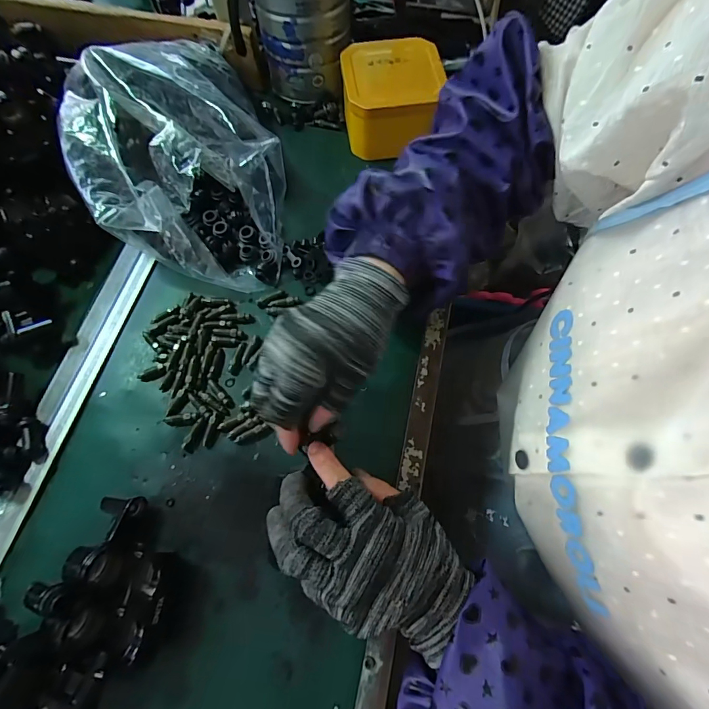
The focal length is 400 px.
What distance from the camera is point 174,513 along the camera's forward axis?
12.00 inches

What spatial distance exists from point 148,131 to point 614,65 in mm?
380

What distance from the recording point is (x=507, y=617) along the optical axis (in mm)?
225

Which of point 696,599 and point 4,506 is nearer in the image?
point 696,599

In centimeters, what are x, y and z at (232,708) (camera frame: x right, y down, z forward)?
(-7.9, 22.9, 25.7)

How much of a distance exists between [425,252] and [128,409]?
274 millimetres

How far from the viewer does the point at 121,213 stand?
343 mm

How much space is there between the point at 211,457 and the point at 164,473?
1.48 inches

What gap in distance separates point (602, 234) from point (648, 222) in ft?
0.094

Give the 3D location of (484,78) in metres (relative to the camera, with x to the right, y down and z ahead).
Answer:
(0.086, -0.182, 0.262)

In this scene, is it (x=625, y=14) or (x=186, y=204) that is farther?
(x=186, y=204)

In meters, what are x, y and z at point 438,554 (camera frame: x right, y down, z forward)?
(0.049, 0.117, 0.233)

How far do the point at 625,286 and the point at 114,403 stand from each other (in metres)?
0.378

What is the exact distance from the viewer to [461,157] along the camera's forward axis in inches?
10.37

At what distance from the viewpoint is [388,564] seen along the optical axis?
22.4 cm

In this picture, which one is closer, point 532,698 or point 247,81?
point 532,698

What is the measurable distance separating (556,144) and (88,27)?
0.549 metres

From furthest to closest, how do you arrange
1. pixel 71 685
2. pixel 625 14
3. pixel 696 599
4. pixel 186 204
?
pixel 186 204
pixel 71 685
pixel 625 14
pixel 696 599

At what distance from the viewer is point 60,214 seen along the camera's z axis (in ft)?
1.220

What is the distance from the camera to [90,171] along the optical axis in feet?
1.199

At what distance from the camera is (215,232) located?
1.273ft

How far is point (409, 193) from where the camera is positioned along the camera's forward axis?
0.240m

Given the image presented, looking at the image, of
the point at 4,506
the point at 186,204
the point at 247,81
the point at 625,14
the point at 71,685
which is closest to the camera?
the point at 625,14
